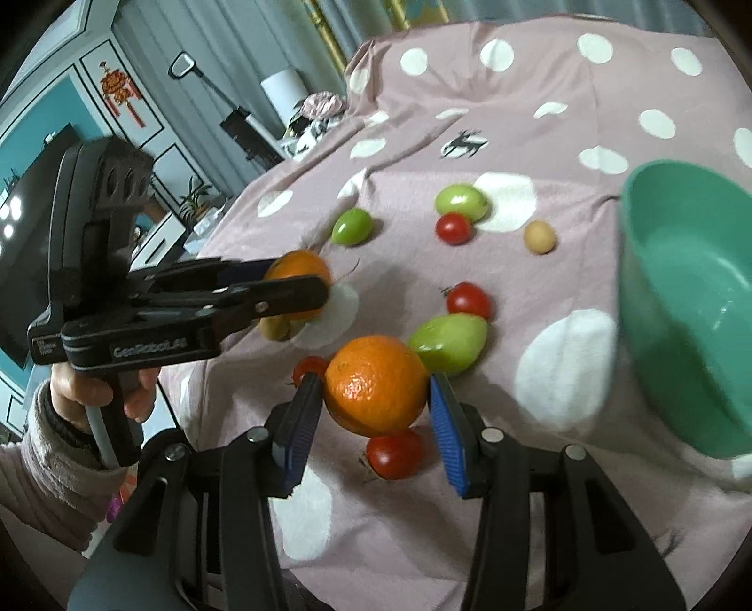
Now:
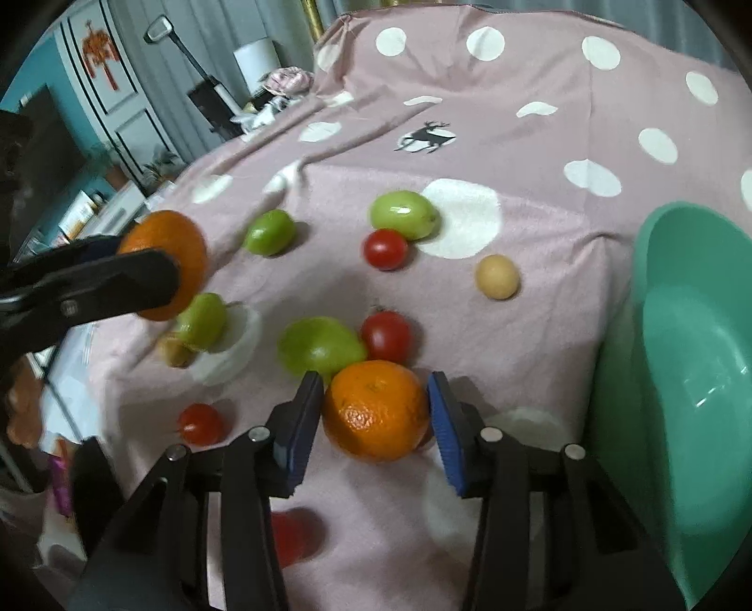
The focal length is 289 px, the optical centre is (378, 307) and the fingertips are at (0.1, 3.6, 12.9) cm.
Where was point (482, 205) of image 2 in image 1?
[520, 189]
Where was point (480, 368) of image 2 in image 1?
[539, 300]
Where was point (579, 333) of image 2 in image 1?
[605, 268]
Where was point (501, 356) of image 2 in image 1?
[552, 289]
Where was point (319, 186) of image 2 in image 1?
[387, 188]
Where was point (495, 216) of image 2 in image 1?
[531, 196]
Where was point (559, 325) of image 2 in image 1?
[589, 261]
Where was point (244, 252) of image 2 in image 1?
[330, 245]
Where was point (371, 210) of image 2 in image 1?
[436, 202]
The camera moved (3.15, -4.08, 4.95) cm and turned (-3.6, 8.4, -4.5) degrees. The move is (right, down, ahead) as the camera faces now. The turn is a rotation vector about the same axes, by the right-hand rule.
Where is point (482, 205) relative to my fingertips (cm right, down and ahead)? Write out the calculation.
In image 1: (520, 189)
Lens distortion: too large to triangulate
Depth by eye ~ 18.6 cm
Right of the camera ~ 7.4 cm
Down from the camera ~ -7.2 cm
From the fingertips = (right, down, depth) - fingertips = (7.4, -7.2, 18.6) - (0.1, 3.6, 12.9) = (7.3, -10.8, 5.7) cm
Would the fingertips close on that exact spot? no
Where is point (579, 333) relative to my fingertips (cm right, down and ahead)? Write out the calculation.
In image 1: (605, 268)
Lens distortion: too large to triangulate
Depth by eye ~ 11.0 cm
Right of the camera ~ 9.4 cm
Down from the camera ~ 1.2 cm
From the fingertips = (right, down, depth) - fingertips = (9.4, 1.2, 11.0) - (0.1, 3.6, 12.9) = (9.3, -2.4, -1.9) cm
Would the fingertips close on that exact spot? no
